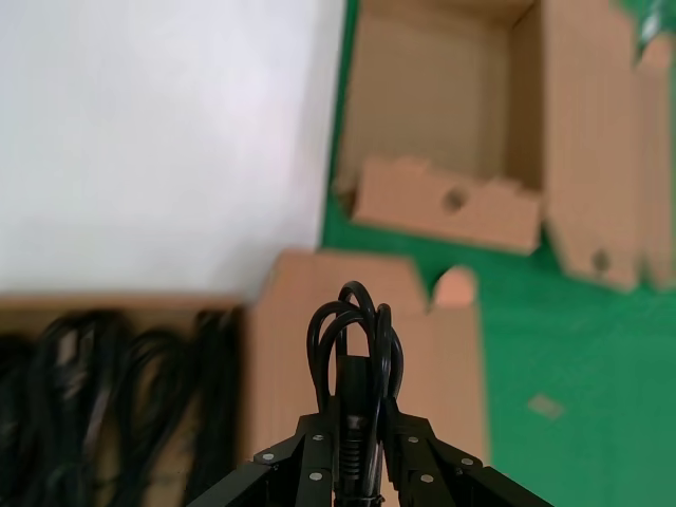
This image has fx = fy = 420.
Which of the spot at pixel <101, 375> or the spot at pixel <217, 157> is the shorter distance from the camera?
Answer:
Comparing how far the spot at pixel <101, 375> and the spot at pixel <217, 157> are from the camera, the nearer is the spot at pixel <101, 375>.
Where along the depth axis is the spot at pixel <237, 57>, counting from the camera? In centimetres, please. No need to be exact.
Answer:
In camera coordinates, the spot at pixel <237, 57> has a depth of 37 cm.
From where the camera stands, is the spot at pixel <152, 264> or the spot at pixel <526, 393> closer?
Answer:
Of the spot at pixel <152, 264> and the spot at pixel <526, 393>, nearest the camera position is the spot at pixel <152, 264>.
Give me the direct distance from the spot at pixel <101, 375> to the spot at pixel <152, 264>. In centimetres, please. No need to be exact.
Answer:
The distance of the spot at pixel <101, 375> from the spot at pixel <152, 264> is about 9 cm.
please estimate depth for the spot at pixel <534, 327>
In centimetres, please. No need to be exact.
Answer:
The spot at pixel <534, 327> lies at roughly 42 cm from the camera.
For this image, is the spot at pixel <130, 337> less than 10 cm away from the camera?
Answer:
no
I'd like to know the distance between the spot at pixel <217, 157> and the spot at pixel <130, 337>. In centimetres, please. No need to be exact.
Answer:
From the spot at pixel <217, 157> to the spot at pixel <130, 337> it is 16 cm.
